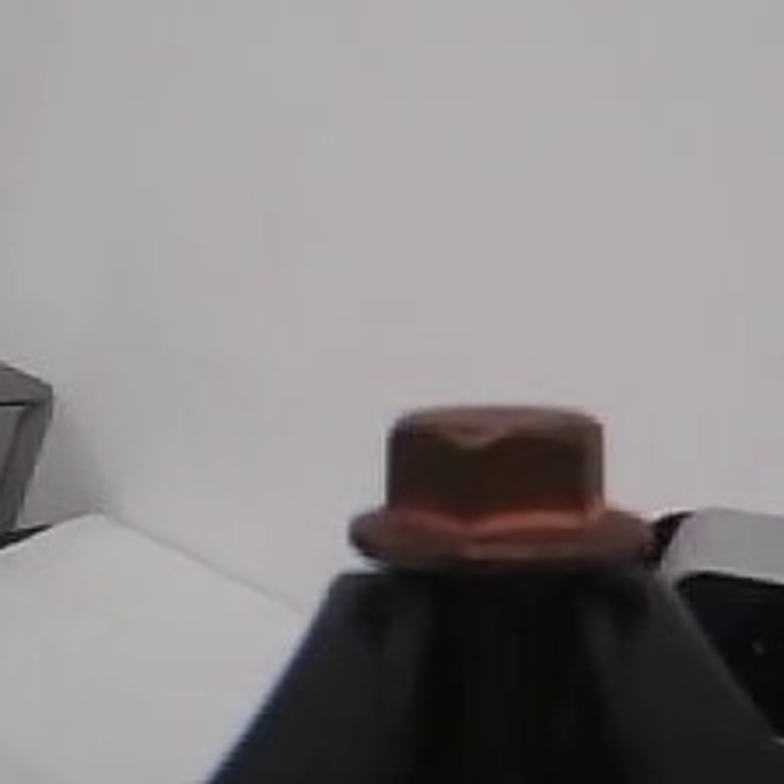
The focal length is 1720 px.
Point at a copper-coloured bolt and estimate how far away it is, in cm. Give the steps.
Location: (491, 488)
Endpoints: (500, 407), (500, 565)
Size in the image = 565 - 407 = 158 px
Actual size ≈ 1.0 cm
Depth = focal length · actual size / size in the image = 1720 · 1.0 / 158 = 10.9 cm
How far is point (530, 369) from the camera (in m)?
0.810
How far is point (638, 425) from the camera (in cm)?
79.0
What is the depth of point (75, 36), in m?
0.912
